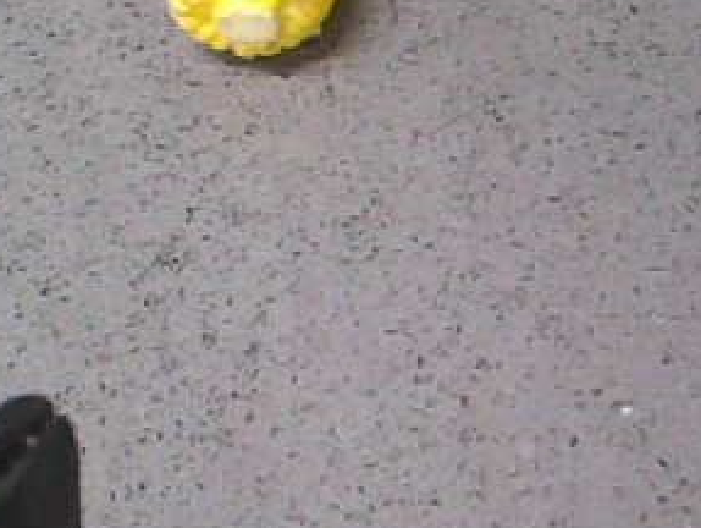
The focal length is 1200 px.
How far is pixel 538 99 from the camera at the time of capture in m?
0.337

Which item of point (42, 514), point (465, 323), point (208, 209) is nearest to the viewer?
point (42, 514)

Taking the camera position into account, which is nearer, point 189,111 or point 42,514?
point 42,514

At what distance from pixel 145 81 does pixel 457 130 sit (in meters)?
0.092

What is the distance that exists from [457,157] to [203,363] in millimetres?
89

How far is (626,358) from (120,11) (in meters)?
0.182

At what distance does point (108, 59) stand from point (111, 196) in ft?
0.162

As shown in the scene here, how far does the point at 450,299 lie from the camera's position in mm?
305

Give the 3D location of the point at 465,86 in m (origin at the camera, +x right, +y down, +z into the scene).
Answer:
(0.033, -0.051, 0.341)

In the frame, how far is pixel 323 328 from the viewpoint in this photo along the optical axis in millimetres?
303

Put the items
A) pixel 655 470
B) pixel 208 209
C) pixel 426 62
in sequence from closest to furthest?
1. pixel 655 470
2. pixel 208 209
3. pixel 426 62

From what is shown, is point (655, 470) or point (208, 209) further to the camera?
point (208, 209)

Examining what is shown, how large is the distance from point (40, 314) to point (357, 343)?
0.265ft

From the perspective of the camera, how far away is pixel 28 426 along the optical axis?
10.7 centimetres

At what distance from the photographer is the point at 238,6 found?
0.320m

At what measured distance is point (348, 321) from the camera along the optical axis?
0.304 m

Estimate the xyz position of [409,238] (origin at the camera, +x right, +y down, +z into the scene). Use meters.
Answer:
(0.015, -0.007, 0.315)

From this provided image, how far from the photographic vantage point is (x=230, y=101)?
0.342m

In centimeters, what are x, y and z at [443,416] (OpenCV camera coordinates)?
(2.2, 3.6, 28.9)

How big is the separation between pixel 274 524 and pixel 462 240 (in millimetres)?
86

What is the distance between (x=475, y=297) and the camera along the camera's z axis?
12.02 inches

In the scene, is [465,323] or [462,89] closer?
[465,323]

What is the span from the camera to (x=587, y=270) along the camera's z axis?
0.308 meters
